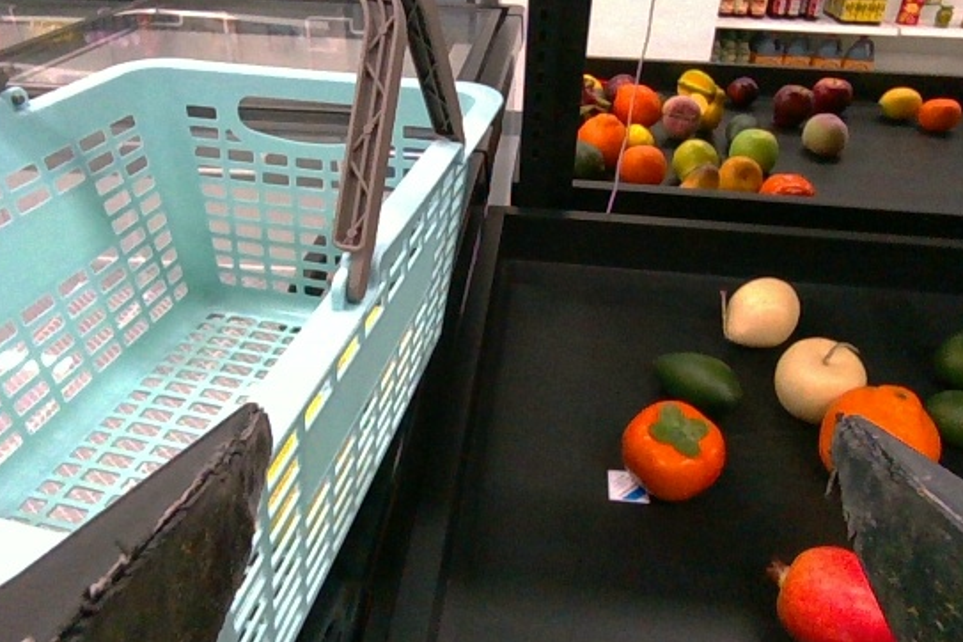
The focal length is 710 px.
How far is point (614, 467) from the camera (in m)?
0.646
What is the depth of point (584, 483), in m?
0.629
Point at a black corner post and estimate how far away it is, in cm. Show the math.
Position in the image: (548, 183)
Edge pixels: (528, 26), (588, 30)
Apparent size = √((588 − 528)² + (30 − 26)²) = 60 px
Actual size ≈ 7.3 cm
Depth = focal length × actual size / apparent size = 710 × 7.3 / 60 = 86.4 cm
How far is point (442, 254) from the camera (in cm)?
42.5
